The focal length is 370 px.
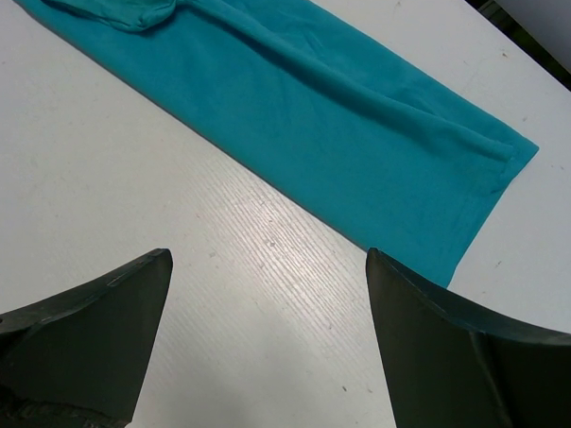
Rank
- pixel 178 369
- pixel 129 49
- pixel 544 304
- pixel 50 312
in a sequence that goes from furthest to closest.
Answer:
pixel 129 49
pixel 544 304
pixel 178 369
pixel 50 312

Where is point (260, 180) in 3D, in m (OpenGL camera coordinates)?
(-0.025, 0.032, -0.364)

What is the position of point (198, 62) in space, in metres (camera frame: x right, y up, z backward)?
(-0.092, 0.159, -0.389)

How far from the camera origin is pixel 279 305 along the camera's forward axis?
1.088 feet

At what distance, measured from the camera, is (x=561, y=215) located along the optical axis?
14.49 inches

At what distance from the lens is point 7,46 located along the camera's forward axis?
1.292ft

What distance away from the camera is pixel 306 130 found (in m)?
0.375

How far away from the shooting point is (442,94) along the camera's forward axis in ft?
1.279

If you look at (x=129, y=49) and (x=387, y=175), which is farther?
(x=129, y=49)

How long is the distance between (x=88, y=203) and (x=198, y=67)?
0.177 m

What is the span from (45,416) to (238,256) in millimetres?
270

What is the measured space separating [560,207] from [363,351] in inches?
9.81

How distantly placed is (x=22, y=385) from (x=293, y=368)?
0.912 ft

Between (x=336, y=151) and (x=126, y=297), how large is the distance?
0.293 m

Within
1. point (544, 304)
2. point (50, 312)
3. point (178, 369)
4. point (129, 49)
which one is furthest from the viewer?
point (129, 49)

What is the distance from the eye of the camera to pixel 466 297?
0.342 metres

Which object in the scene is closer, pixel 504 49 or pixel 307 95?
pixel 307 95

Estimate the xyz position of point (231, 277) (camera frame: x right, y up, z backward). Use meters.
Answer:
(-0.050, -0.058, -0.337)

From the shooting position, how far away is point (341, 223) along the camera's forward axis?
0.351 meters

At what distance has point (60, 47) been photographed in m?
0.396

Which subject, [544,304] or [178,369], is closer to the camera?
[178,369]

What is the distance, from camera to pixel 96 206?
0.350m

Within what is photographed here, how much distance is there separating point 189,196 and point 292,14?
0.233m
